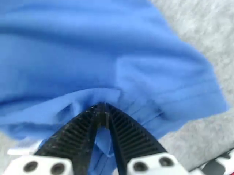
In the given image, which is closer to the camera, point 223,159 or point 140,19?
point 140,19

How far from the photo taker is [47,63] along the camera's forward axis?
132mm

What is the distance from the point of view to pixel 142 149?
87 mm

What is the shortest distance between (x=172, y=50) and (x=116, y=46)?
4.2 cm

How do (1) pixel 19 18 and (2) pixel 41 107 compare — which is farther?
(2) pixel 41 107

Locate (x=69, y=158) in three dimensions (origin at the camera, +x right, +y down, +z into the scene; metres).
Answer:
(-0.022, 0.035, 0.080)

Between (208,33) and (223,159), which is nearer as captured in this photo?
(208,33)

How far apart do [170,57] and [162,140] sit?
0.089 metres

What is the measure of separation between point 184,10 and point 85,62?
0.085 m

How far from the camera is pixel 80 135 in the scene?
0.095 metres

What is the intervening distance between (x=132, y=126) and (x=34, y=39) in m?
0.096

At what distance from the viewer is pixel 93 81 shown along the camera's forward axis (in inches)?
5.42

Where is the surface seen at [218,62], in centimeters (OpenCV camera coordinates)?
(8.7, -1.9, 14.0)

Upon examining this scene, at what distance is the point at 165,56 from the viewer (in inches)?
4.95

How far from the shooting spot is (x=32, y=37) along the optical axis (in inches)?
4.89

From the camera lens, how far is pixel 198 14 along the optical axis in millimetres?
125

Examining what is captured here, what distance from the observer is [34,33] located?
0.402 feet

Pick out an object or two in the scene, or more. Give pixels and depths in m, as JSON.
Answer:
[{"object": "blue shirt", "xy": [109, 54], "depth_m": 0.130}]
